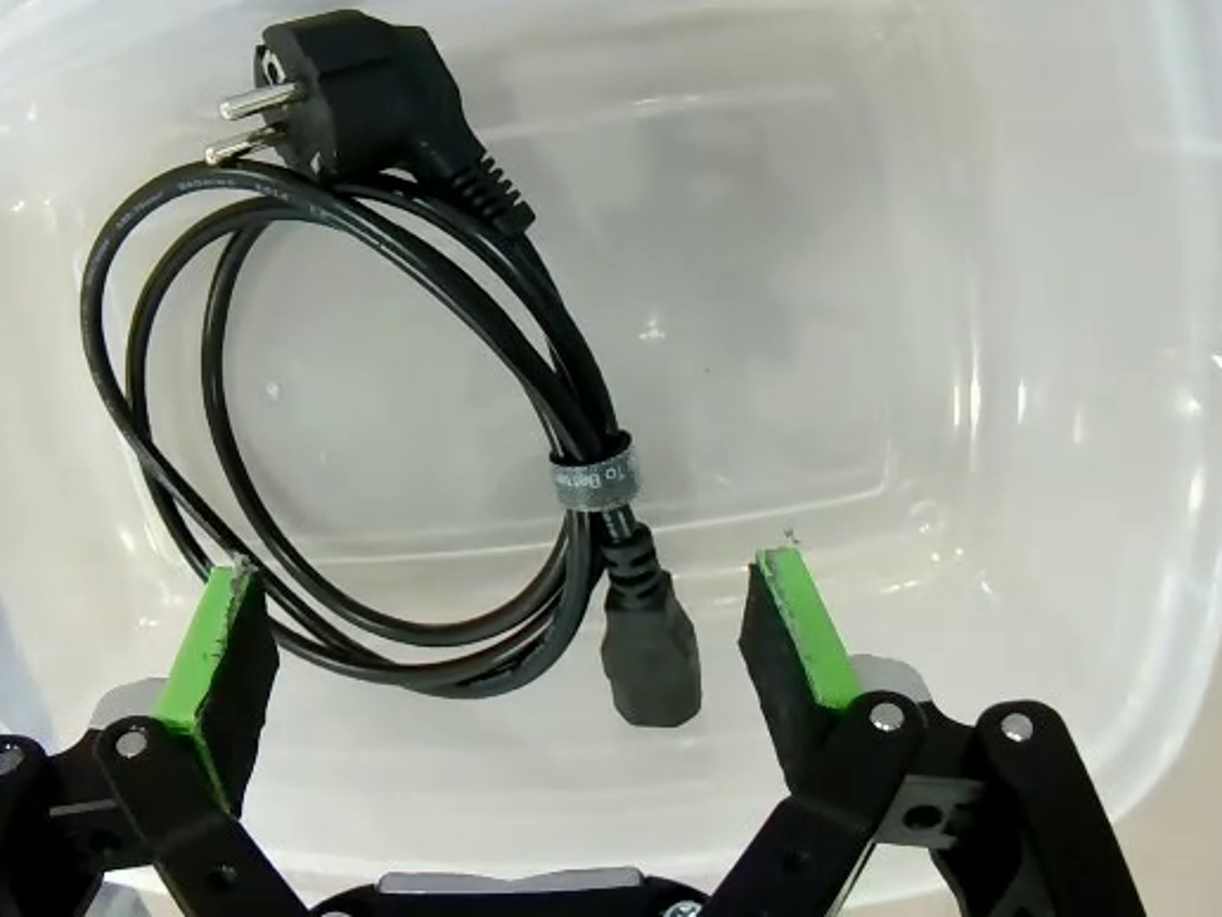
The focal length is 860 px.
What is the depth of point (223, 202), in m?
0.24
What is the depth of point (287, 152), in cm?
19.5
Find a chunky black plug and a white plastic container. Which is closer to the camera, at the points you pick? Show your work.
Chunky black plug: pixel (377, 110), depth ≈ 18.1 cm
White plastic container: pixel (856, 77), depth ≈ 20.5 cm
Comparison: 18.1 < 20.5
Closer: chunky black plug
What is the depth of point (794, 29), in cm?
20.4
